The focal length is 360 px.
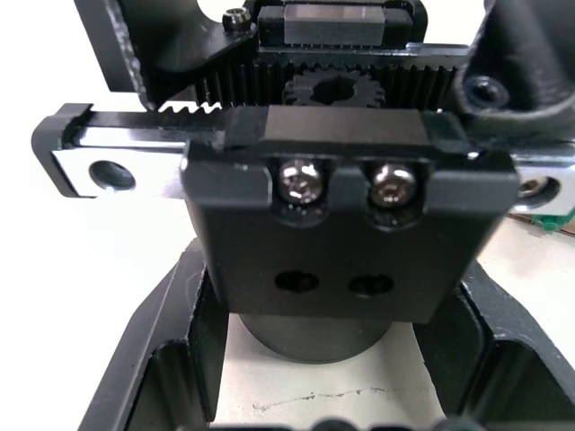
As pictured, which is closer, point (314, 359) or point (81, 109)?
point (81, 109)

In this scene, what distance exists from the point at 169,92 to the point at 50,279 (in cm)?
8.1

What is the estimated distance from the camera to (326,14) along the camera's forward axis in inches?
2.45

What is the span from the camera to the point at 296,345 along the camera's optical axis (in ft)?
0.268

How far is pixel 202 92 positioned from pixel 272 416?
0.073m

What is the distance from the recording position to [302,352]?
0.084 meters

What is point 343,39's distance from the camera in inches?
2.48

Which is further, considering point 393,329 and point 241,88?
point 393,329

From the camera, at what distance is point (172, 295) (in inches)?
2.54

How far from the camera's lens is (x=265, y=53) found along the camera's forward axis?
2.64 inches

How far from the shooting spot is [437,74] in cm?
6.3

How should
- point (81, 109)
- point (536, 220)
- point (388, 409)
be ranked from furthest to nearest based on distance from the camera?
1. point (536, 220)
2. point (388, 409)
3. point (81, 109)

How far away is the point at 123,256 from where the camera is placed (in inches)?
4.33

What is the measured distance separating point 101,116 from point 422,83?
0.181ft

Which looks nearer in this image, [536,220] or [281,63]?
[281,63]

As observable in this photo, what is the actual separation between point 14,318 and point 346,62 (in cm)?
10.9

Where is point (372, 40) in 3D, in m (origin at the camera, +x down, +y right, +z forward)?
(-0.031, 0.015, 0.063)

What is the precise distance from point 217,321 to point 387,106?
5.3 cm

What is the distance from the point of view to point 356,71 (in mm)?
61

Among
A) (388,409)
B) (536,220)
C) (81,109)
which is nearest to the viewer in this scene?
(81,109)

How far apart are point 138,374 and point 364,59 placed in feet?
0.209

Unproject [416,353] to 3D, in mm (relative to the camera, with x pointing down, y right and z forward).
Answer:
(36, 33, 91)

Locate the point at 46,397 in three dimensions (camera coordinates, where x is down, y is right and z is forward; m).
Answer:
(0.044, -0.058, 0.084)
